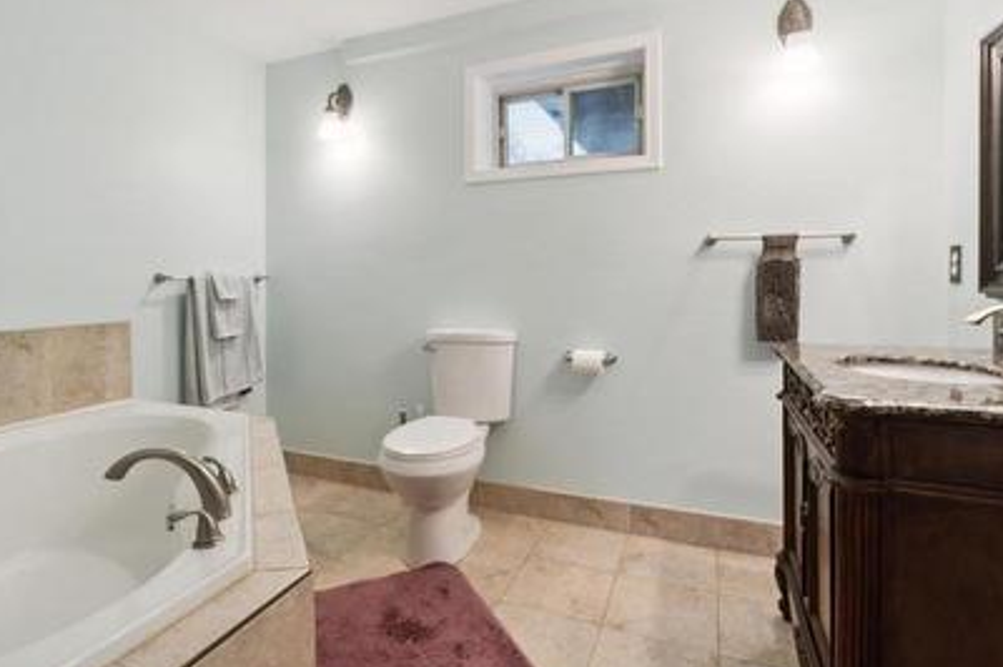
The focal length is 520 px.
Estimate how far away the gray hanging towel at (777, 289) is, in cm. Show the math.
Opposite edges: (777, 234), (777, 344)
Real span ~ 39.6 cm
Apparent span = 344 - 234 = 110 px
Distance = focal length * real span / apparent span = 520 * 39.6 / 110 = 187.2 cm
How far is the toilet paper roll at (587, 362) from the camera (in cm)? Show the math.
Opposite edges: (568, 361), (606, 361)
Real span ~ 15.3 cm
Apparent span = 606 - 568 = 38 px
Distance = focal length * real span / apparent span = 520 * 15.3 / 38 = 209.4 cm
